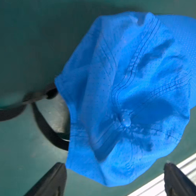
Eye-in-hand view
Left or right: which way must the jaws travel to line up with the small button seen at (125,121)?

Right, I think.

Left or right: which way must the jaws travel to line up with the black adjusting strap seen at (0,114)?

Left, I think.

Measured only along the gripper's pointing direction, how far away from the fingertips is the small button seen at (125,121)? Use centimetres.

Close to 4.9 centimetres.

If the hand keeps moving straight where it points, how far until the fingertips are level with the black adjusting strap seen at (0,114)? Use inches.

2.6 inches along the approach axis.

